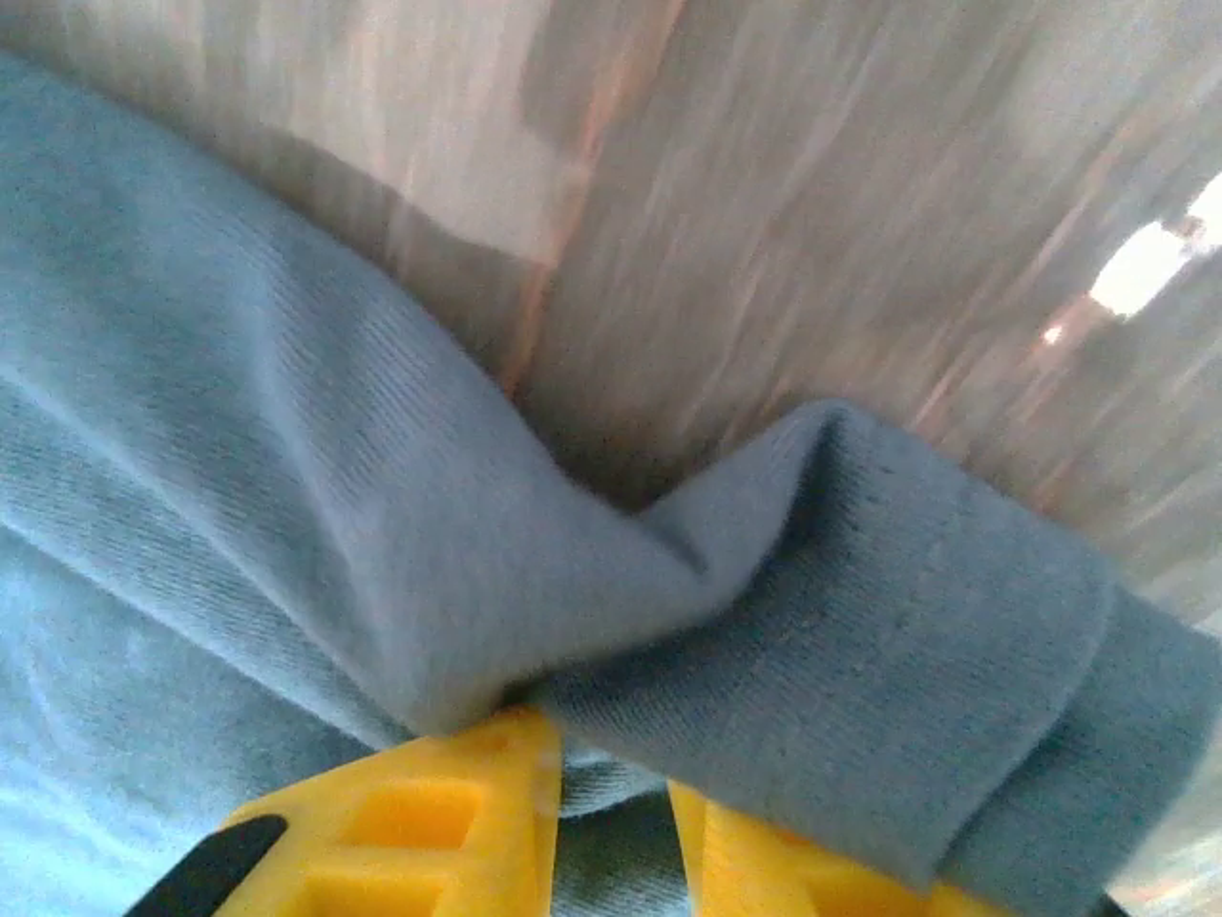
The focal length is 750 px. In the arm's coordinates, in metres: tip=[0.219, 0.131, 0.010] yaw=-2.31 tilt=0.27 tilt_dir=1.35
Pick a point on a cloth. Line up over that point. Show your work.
Cloth: at (294, 549)
Spot straight below the gripper: (621, 733)
Error right in the image ≈ -0.030 m
Error up in the image ≈ 0.032 m
Image right, in the arm's axes = (cos(yaw), sin(yaw)) = (cos(-2.31), sin(-2.31)) = (-0.674, -0.739)
Image up, in the arm's axes = (-sin(yaw), cos(yaw)) = (0.739, -0.674)
Move = error right × image right + error up × image up = -0.030 × (-0.674, -0.739) + 0.032 × (0.739, -0.674) = (0.044, 0.001) m
Goal = tip + move = (0.219, 0.131) + (0.044, 0.001) = (0.263, 0.132) m
Length of the move = √(0.044² + 0.001²) = 0.044 m
Lined up to begin with (within 0.02 m)? 0.044 ≥ 0.02, so no
